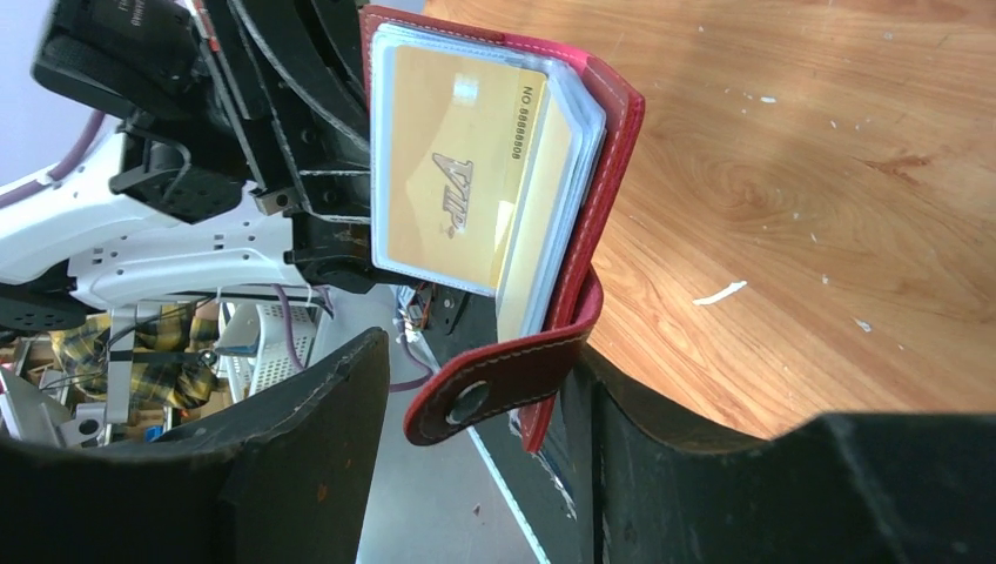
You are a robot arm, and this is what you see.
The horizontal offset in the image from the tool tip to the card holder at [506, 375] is 0.9cm right.
